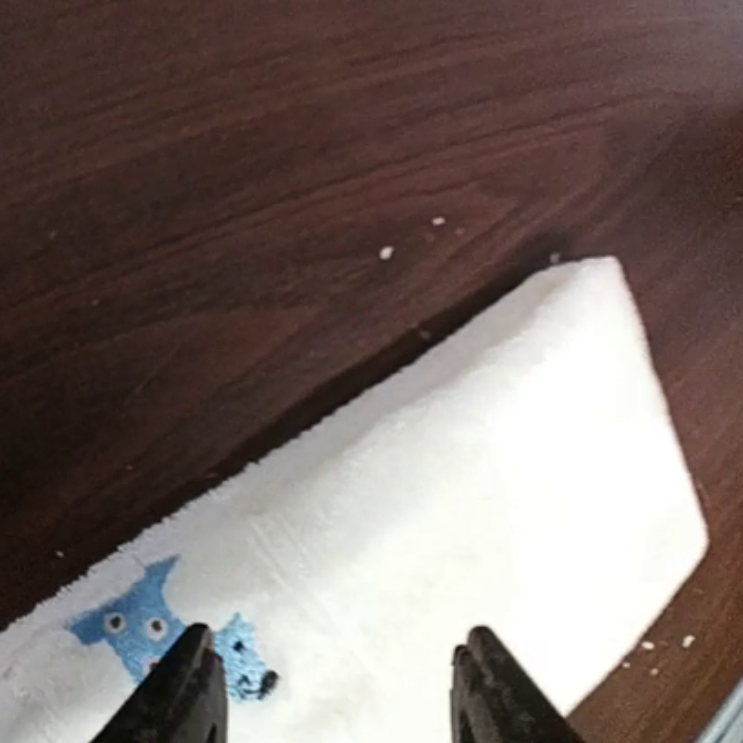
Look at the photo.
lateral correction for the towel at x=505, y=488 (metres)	right: 0.046
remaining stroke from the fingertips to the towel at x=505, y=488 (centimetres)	6.8
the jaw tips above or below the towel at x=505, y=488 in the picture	below
